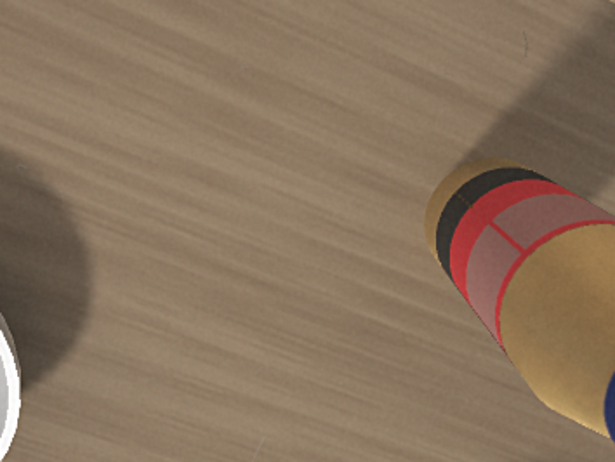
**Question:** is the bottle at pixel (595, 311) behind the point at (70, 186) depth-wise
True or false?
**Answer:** False.

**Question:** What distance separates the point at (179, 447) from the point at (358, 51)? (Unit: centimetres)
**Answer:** 14.9 cm.

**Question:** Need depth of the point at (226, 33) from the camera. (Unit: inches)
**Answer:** 7.9 in.

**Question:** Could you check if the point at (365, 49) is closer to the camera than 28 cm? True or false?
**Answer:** True.

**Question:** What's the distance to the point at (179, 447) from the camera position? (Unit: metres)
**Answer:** 0.242 m.

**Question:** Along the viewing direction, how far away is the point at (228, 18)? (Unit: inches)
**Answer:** 7.8 in.

